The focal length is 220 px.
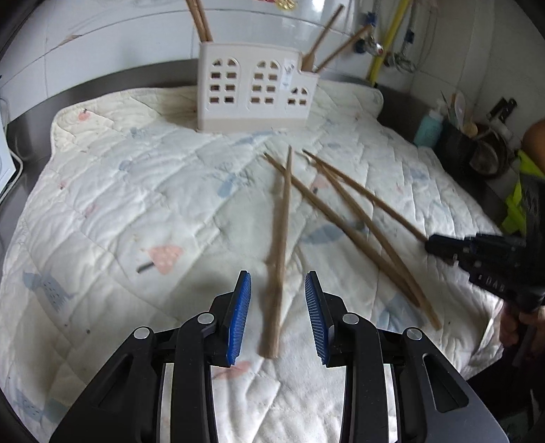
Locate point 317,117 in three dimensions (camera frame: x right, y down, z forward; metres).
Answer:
(0.099, -0.230, 0.431)

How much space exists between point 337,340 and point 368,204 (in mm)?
185

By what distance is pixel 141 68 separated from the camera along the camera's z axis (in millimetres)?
259

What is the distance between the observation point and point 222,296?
9.5 centimetres

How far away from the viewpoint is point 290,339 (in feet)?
0.387

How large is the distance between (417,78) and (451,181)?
405 mm

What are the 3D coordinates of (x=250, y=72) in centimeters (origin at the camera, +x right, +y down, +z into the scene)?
(-3.3, -21.0, 25.2)

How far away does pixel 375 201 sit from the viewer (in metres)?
0.228

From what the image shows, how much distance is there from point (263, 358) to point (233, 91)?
315mm

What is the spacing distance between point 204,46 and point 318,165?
0.229 m

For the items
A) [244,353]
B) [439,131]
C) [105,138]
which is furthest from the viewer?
[439,131]

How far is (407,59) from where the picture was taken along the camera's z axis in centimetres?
36.4

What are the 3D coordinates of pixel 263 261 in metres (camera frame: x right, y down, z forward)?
(-0.007, 0.029, 0.157)

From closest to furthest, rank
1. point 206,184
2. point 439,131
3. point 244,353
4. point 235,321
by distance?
point 235,321
point 244,353
point 206,184
point 439,131

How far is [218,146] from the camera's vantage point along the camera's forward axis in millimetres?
272

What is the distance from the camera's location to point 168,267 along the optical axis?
139 millimetres

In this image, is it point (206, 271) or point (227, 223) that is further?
point (227, 223)

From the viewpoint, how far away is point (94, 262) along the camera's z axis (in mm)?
127

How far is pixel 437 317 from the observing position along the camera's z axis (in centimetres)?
13.1

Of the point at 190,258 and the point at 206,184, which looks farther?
the point at 206,184

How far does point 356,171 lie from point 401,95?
0.479 m

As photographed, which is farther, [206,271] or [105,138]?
[105,138]

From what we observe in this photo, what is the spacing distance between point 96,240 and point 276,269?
0.513 feet
